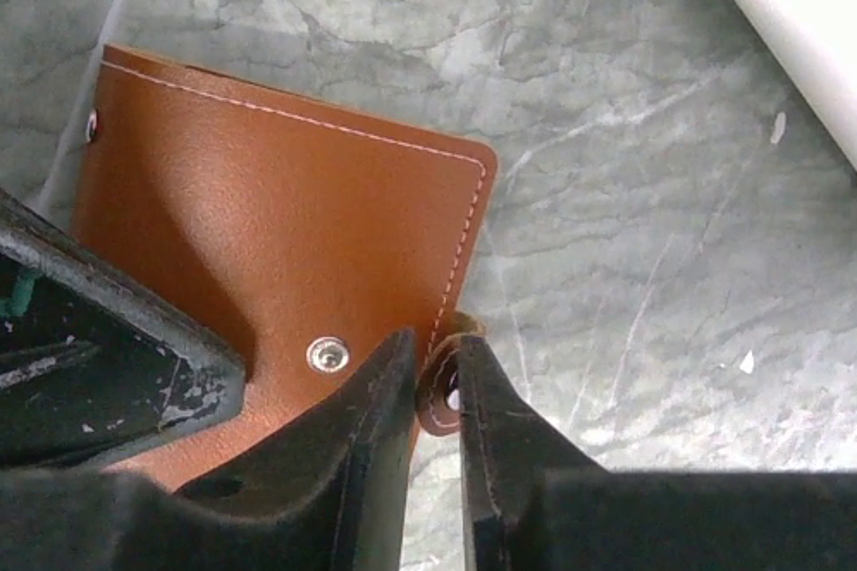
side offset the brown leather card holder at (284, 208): Left: 3.0 cm
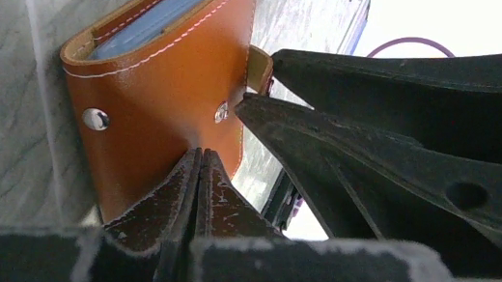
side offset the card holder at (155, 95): Left: 1.1 cm
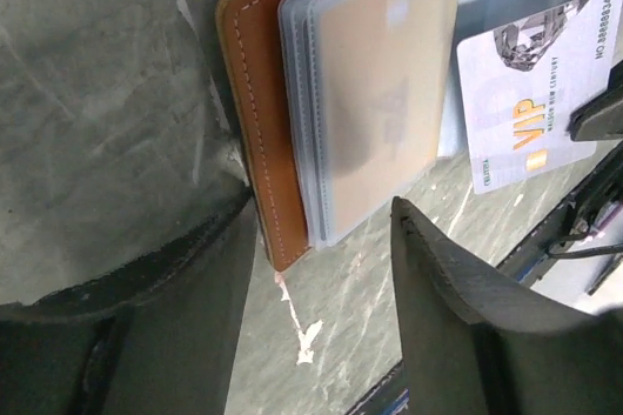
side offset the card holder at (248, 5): Left: 1.4 cm
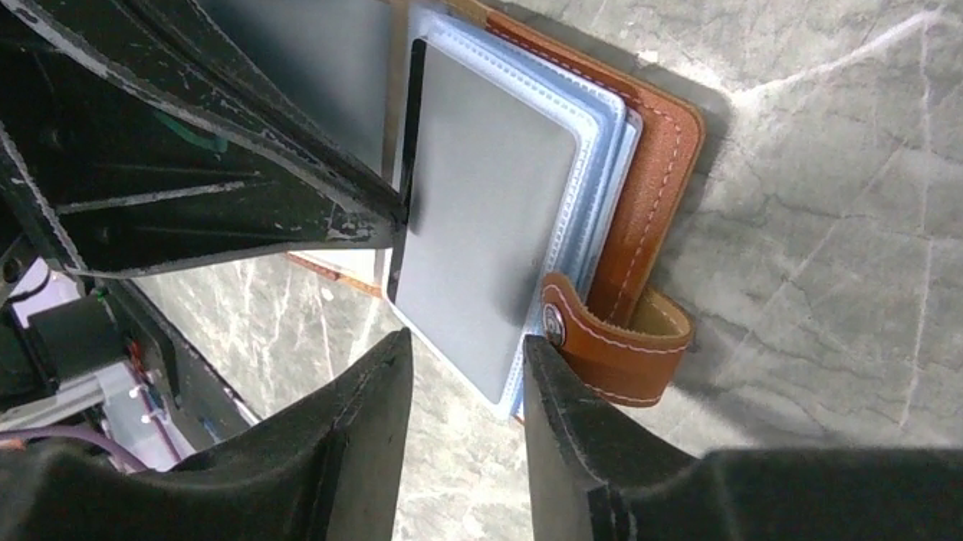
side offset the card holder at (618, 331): Right: 3.3 cm
